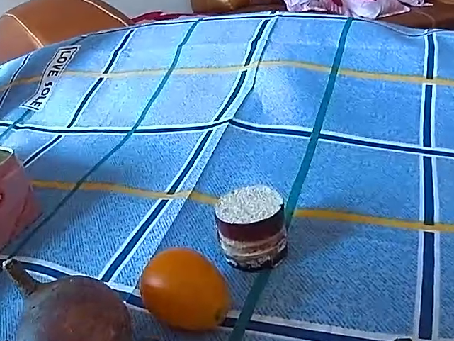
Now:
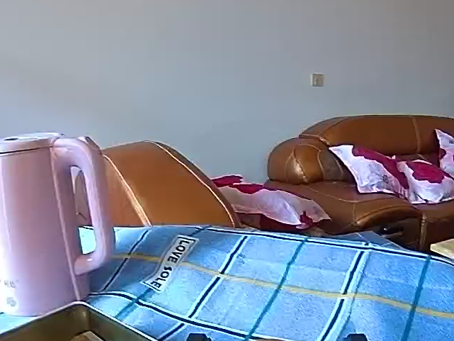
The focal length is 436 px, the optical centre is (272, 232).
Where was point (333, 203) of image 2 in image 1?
hidden
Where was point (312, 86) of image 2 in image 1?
out of view
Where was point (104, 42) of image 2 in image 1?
out of view
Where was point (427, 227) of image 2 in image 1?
hidden
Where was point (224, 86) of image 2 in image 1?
out of view
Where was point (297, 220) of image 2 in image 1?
hidden
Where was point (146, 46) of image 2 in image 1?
out of view
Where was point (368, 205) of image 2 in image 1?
hidden
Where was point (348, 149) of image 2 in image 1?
out of view
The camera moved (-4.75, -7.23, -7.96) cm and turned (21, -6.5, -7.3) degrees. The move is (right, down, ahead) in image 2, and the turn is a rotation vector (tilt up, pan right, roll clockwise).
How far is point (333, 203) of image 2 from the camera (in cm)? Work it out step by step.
Match in image 1: hidden, so can't triangulate
Depth by eye ≈ 214.5 cm
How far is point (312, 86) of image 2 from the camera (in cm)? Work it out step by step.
Match in image 1: out of view, so can't triangulate
Depth by eye ≈ 282.8 cm
